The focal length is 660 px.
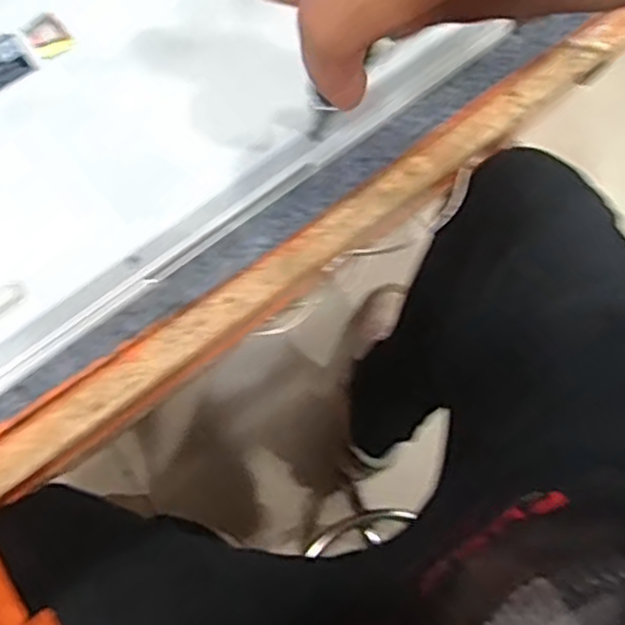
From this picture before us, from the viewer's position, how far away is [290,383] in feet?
3.598

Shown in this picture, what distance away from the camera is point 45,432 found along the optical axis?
0.272 meters

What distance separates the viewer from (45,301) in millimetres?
253

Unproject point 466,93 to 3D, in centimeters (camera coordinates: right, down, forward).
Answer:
(7.4, -11.0, 33.5)

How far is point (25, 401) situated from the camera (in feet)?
0.873

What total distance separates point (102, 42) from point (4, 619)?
33.0 centimetres

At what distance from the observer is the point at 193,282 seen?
11.44 inches

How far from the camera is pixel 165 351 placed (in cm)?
28.6

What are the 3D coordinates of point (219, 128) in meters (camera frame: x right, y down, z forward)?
(-0.041, -0.080, 0.278)

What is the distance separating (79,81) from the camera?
0.863 feet

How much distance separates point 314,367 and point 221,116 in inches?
33.22

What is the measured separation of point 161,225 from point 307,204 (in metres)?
0.073

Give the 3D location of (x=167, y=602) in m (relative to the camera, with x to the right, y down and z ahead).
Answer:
(-0.103, 0.185, 0.484)

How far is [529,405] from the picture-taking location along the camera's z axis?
0.580 m

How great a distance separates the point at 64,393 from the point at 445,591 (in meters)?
0.234

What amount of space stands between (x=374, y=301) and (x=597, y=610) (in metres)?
0.718

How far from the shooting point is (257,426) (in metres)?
1.054
